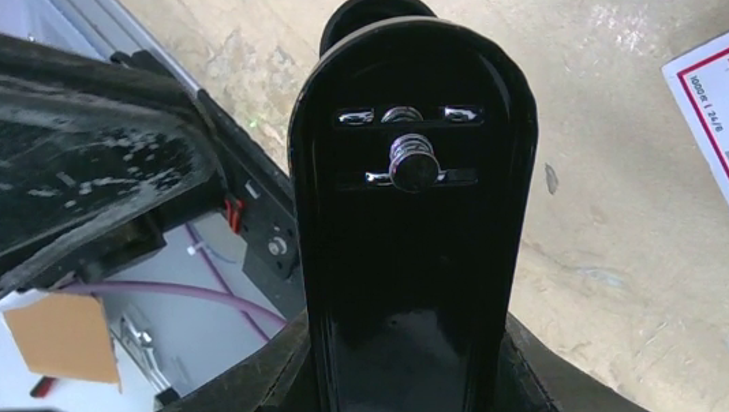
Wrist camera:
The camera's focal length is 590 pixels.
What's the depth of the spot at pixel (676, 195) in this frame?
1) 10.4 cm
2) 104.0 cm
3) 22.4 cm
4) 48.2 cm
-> 3
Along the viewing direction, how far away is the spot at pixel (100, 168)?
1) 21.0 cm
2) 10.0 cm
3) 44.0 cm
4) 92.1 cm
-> 2
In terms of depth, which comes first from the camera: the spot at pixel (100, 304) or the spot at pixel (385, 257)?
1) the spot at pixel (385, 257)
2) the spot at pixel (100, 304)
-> 1
